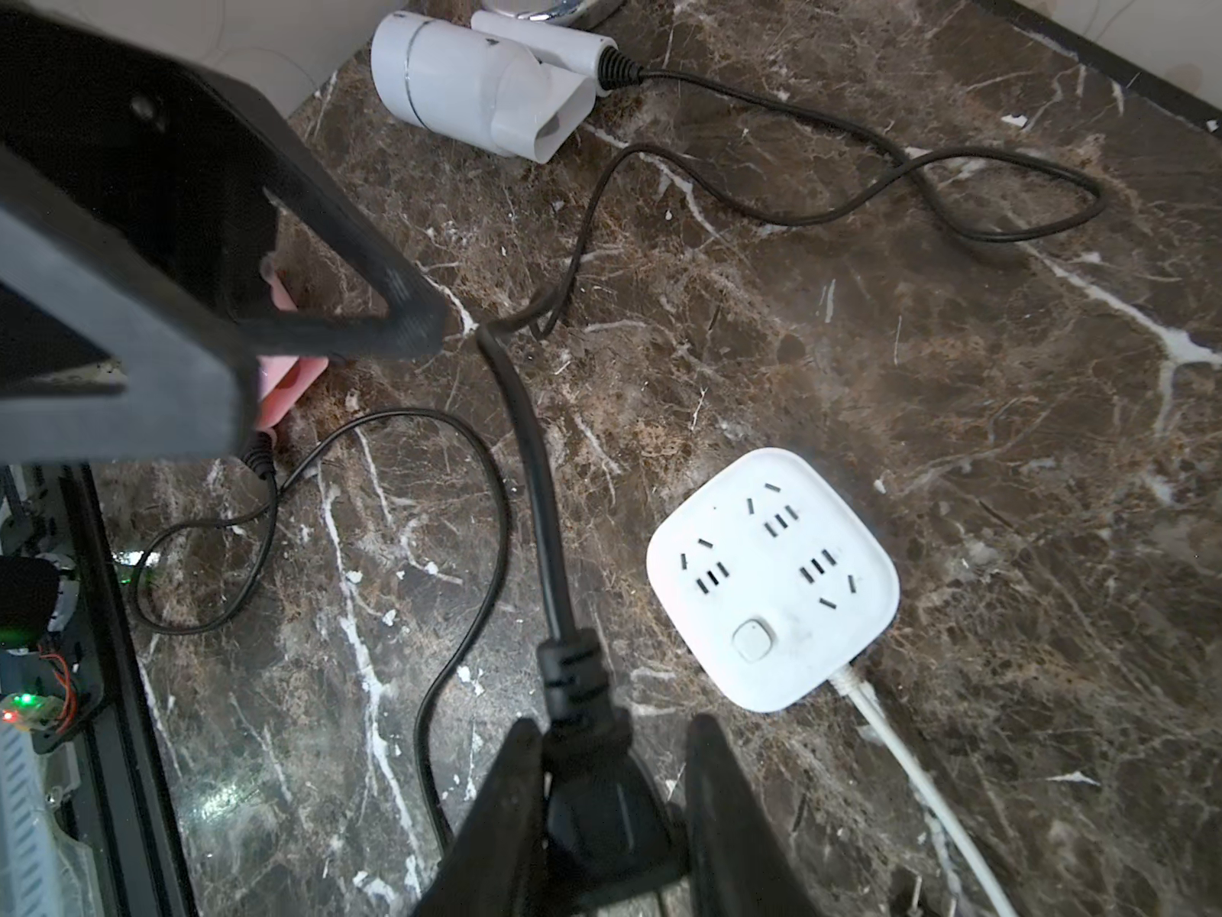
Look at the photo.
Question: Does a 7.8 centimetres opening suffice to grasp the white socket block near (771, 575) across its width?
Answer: no

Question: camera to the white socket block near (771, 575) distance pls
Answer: 24.3 centimetres

